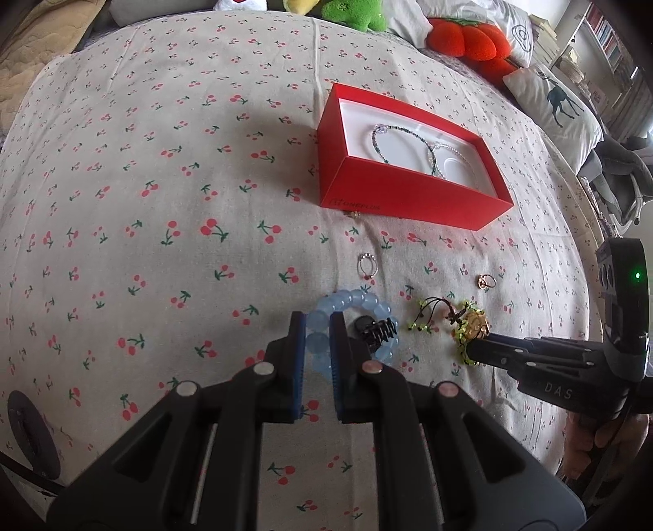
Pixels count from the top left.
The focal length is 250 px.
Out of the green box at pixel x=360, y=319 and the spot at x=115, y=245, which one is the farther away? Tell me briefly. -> I can't spot any green box.
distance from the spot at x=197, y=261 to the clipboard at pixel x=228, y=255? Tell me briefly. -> There isn't a clipboard in this view.
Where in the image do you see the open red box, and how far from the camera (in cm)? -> x=408, y=200, 18.0 cm
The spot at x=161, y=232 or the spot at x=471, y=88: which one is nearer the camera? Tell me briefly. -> It looks like the spot at x=161, y=232 is nearer.
